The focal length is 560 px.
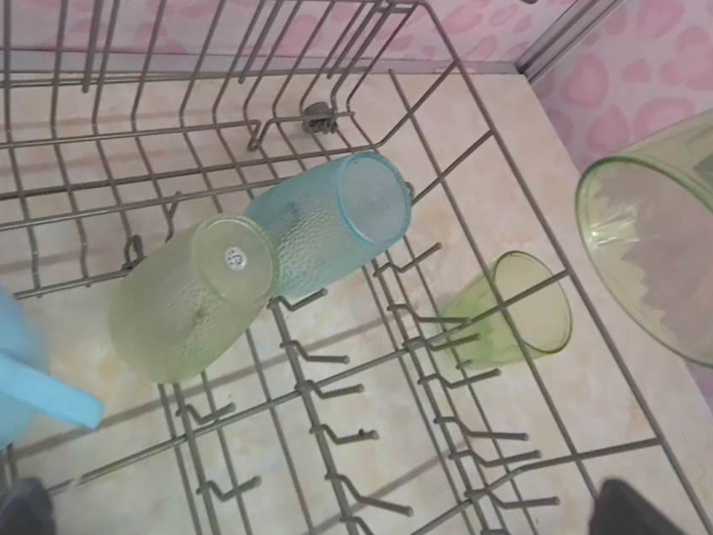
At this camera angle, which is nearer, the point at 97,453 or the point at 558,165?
the point at 97,453

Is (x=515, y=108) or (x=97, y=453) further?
(x=515, y=108)

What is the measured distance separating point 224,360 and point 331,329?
0.099m

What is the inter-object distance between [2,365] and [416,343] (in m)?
0.322

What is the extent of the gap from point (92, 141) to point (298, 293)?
0.202 meters

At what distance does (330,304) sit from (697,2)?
1.880ft

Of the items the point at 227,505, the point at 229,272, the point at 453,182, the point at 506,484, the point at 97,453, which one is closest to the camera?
the point at 229,272

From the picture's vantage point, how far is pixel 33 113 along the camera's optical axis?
406mm

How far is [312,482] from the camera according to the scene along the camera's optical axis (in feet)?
1.398

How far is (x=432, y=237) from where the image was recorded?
0.587 metres

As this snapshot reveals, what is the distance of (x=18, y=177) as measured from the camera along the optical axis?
37.5 centimetres

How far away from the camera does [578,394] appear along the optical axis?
0.607m

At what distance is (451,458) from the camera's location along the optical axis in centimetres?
49.1

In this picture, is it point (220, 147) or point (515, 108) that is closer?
point (220, 147)

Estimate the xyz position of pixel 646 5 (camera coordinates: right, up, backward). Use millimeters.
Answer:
(372, 318, -718)

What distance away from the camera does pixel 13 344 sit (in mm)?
242

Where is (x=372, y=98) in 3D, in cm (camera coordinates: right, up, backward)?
(1.6, 18.1, -62.5)

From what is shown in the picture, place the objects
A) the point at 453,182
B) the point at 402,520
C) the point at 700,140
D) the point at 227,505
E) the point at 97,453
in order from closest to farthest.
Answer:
the point at 700,140
the point at 97,453
the point at 227,505
the point at 402,520
the point at 453,182

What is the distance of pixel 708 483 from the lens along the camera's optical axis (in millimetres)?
652

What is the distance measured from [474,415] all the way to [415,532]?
11.5 centimetres

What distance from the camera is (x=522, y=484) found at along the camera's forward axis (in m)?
0.526

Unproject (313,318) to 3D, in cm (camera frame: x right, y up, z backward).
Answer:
(-3.8, -3.7, -47.9)

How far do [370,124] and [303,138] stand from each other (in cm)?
10.1
